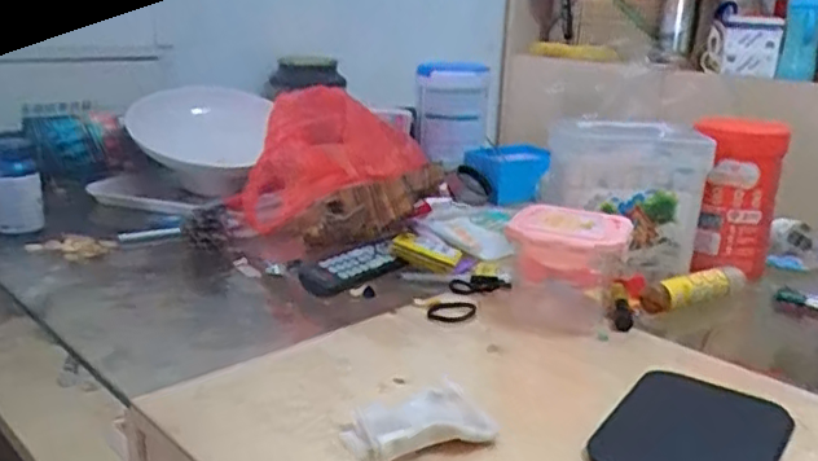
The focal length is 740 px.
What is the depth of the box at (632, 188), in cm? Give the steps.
Edges: (538, 200), (702, 200)
Physical size ≈ 18.6 cm
Size in pixels = 702 − 538 = 164 px
Distance = focal length × physical size / size in pixels = 740 × 18.6 / 164 = 83.9 cm
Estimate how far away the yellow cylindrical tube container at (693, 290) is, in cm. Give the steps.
Edges: (639, 302), (744, 274)
Physical size ≈ 11.4 cm
Size in pixels = √((744 − 639)² + (302 − 274)²) = 109 px
Distance = focal length × physical size / size in pixels = 740 × 11.4 / 109 = 77.4 cm
